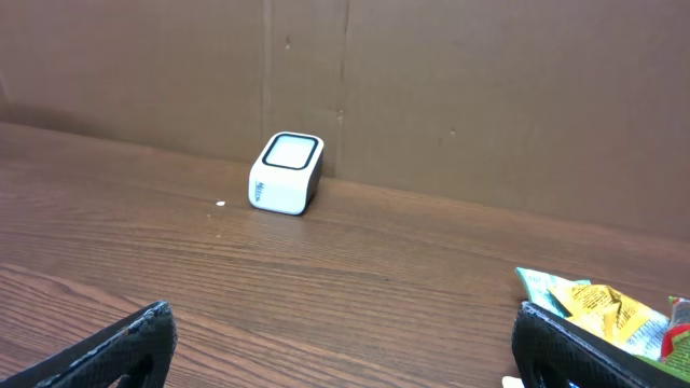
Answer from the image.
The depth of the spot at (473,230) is fifty-three centimetres.
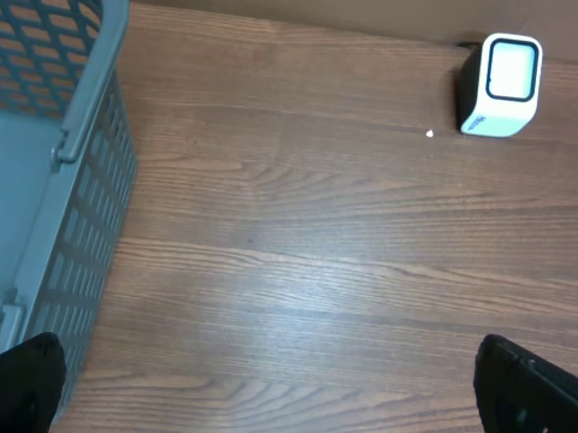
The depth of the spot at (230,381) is forty-seven centimetres.
